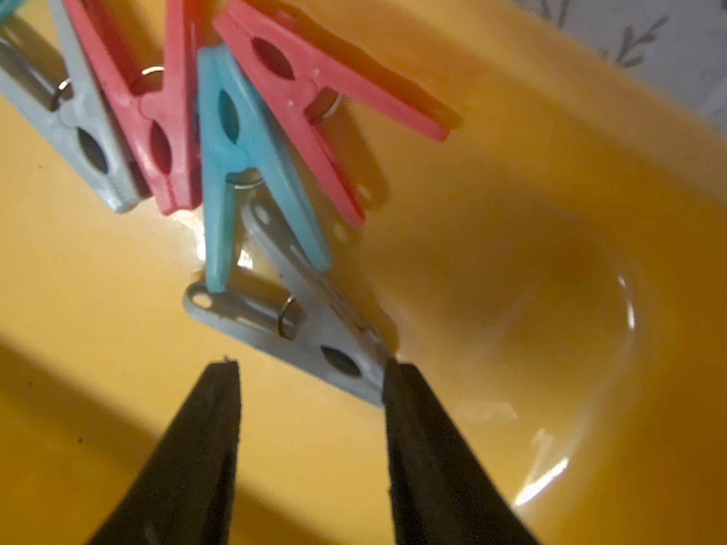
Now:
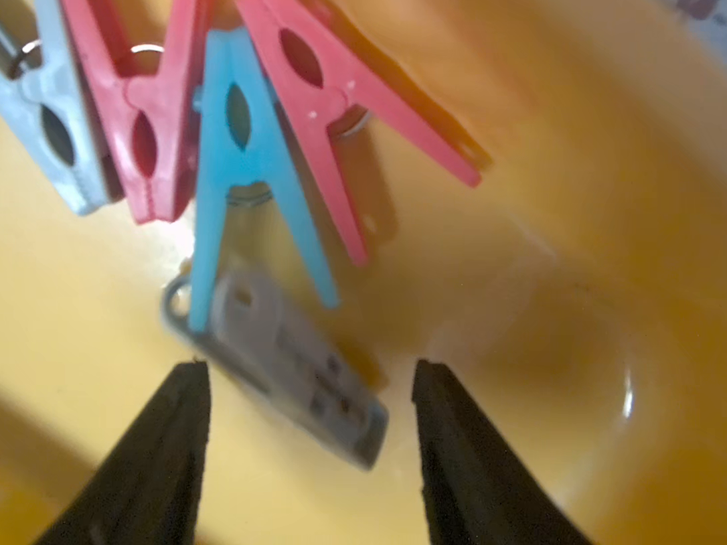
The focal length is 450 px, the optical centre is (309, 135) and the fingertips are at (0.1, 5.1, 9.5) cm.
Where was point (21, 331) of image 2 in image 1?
[85, 323]
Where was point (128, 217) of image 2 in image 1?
[156, 211]
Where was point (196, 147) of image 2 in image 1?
[199, 145]
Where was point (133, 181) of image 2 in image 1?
[156, 179]
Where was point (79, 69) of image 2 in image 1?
[102, 94]
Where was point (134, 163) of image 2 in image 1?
[154, 164]
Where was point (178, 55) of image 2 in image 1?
[176, 70]
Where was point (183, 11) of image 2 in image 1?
[175, 34]
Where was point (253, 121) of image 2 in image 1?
[240, 117]
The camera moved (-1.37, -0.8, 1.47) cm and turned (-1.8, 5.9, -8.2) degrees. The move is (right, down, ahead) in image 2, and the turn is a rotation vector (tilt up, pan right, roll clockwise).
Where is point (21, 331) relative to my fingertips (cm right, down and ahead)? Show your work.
In image 1: (85, 323)
Lens distortion: small
With the camera's turn undone = (85, 323) rotated by (1.8, -5.9, 8.2) degrees = (2, 279)
Disparity in y = 279 - 331 = -52 px
Pixels from centre = 279 - 135 = 144 px
Depth = (focal length · move down - pixels from centre · move ahead) / disparity = (450 · (-0.8) - 144 · 1.47) / (-52) = (-360 - 211.68) / (-52) = -571.68 / (-52) = 11.0 cm
Right of the camera ≈ -7.1 cm
Down from the camera ≈ 4.5 cm
Offset = (right, down, depth) - fingertips = (-7.1, 4.5, 11.0) - (0.1, 5.1, 9.5) = (-7.2, -0.6, 1.5) cm
Would the fingertips close on that exact spot? no
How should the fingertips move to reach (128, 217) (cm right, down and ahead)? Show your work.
In image 1: (156, 211)
Lens distortion: small
With the camera's turn undone = (156, 211) rotated by (1.8, -5.9, 8.2) degrees = (94, 173)
Disparity in y = 173 - 217 = -44 px
Pixels from centre = 173 - 135 = 38 px
Depth = (focal length · move down - pixels from centre · move ahead) / disparity = (450 · (-0.8) - 38 · 1.47) / (-44) = (-360 - 55.86) / (-44) = -415.86 / (-44) = 9.5 cm
Right of the camera = (x - centre x) · depth / focal length = (128 - 309) · 9.5 / 450 = -3.8 cm
Down from the camera = (y - centre y) · depth / focal length = (217 - 135) · 9.5 / 450 = 1.7 cm
Offset = (right, down, depth) - fingertips = (-3.8, 1.7, 9.5) - (0.1, 5.1, 9.5) = (-3.9, -3.4, 0.0) cm
Would the fingertips close on that exact spot? no
